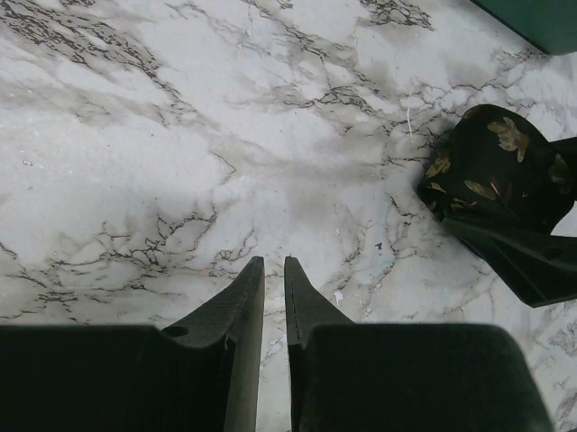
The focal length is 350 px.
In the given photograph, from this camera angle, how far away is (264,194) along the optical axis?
8.08 inches

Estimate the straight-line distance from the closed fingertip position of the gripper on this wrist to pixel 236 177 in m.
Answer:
0.07

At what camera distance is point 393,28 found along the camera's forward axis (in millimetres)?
245

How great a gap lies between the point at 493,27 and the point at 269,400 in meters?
0.34

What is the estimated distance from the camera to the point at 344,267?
0.24 m

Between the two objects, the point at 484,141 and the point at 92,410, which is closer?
the point at 92,410

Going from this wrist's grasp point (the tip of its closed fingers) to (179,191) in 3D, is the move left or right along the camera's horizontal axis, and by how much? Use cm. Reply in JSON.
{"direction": "left", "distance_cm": 5.1}

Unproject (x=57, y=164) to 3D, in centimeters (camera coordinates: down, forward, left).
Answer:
(-2.5, 15.6, 10.4)

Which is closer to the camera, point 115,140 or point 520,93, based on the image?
point 115,140

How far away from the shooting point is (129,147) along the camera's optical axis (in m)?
0.17

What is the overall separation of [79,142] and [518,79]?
1.177ft

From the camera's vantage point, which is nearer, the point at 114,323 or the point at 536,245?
the point at 114,323

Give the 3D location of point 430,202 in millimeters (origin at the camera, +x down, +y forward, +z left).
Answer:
(-14, 263, -104)

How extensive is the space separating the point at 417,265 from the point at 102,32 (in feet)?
0.81

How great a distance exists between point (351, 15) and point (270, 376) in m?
0.23

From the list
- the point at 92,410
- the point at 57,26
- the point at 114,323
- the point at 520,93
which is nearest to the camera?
the point at 92,410

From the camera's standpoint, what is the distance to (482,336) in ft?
0.11

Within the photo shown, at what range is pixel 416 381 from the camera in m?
0.03

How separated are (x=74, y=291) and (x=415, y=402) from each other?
173mm

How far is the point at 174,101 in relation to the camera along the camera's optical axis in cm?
17.8

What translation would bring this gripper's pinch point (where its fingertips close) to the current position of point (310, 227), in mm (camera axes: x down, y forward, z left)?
(-15, 73, -19)

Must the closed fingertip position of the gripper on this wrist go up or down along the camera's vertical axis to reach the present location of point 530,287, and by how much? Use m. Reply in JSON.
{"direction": "down", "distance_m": 0.025}

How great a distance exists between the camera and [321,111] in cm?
22.0

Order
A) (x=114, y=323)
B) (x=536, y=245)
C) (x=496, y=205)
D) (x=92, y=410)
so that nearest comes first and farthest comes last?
1. (x=92, y=410)
2. (x=114, y=323)
3. (x=536, y=245)
4. (x=496, y=205)

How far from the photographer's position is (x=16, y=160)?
0.487ft

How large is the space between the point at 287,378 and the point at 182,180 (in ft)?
0.45

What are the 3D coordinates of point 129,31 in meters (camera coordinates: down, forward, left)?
(-0.090, 0.166, 0.077)
